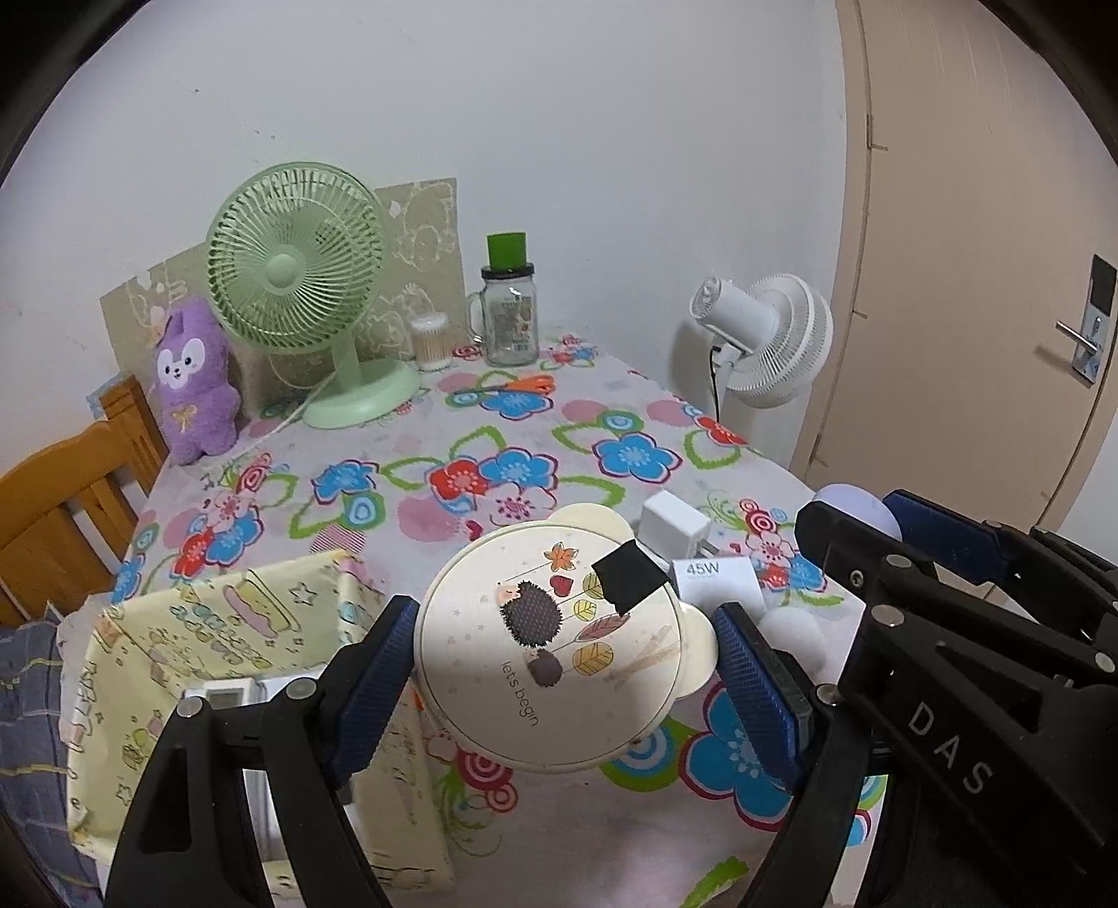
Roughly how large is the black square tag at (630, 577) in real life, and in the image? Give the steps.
Physical size ≈ 1.7 cm
Edge pixels: (611, 552), (645, 598)
Size in the image = √((645 - 611)² + (598 - 552)²) = 57 px
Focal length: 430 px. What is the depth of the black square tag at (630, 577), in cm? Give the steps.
Distance = focal length × physical size / size in the image = 430 × 1.7 / 57 = 12.8 cm
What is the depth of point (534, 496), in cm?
36.2
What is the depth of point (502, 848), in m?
0.154
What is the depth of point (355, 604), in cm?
16.6
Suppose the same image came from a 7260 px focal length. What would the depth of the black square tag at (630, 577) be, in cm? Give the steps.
Distance = focal length × physical size / size in the image = 7260 × 1.7 / 57 = 216.5 cm
